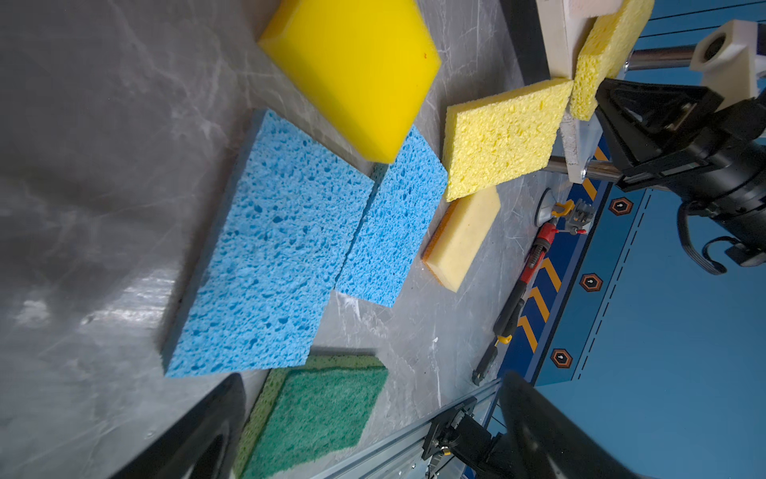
When rendering a z-buffer whose values increase with distance from the camera, which has the smaller value, the yellow foam sponge at <355, 52> or the bright yellow sponge at <615, 32>?
(A) the yellow foam sponge (B) the bright yellow sponge

A

If a caption for this image read 'the bright yellow sponge at <615, 32> is on the left, the green sponge at <315, 403> is on the right', would the caption contain an error?
(A) yes (B) no

A

Should a person facing the camera turn right to look at the bright yellow sponge at <615, 32>?
(A) yes (B) no

B

Would it be incorrect to say the yellow foam sponge at <355, 52> sits farther from the lens than the green sponge at <315, 403>?
(A) no (B) yes

B

